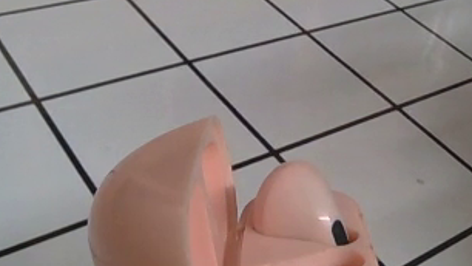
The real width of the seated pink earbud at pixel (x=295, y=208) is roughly 0.012 m.
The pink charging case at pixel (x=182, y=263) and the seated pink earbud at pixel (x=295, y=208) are 0.020 m apart.
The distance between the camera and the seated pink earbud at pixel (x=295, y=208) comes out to 0.091 m.
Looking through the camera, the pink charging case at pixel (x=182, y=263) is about 0.079 m away.
